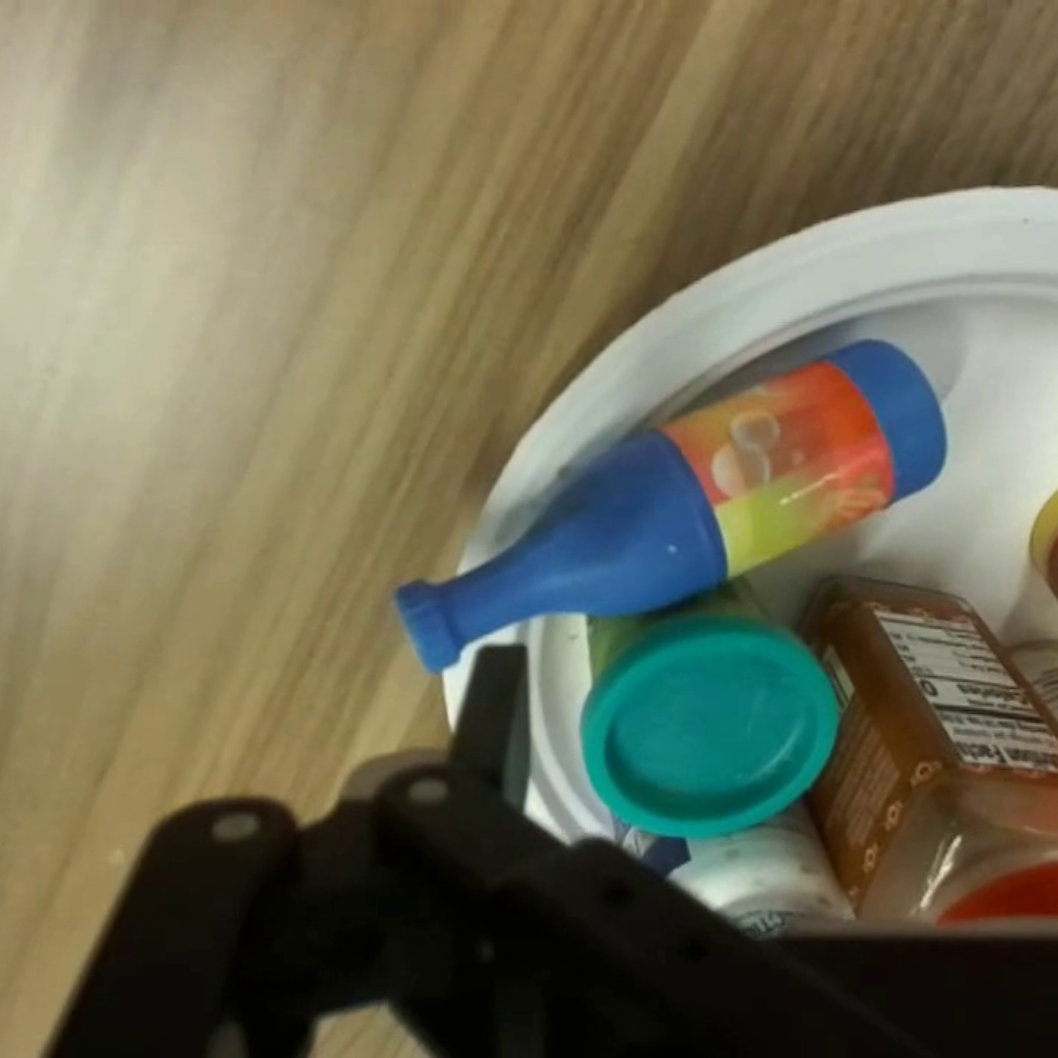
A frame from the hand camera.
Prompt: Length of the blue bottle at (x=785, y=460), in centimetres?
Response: about 10.9 centimetres

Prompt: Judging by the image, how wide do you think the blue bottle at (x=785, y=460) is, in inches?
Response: about 1.3 inches

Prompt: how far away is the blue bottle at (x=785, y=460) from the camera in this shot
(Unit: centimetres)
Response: about 20.2 centimetres

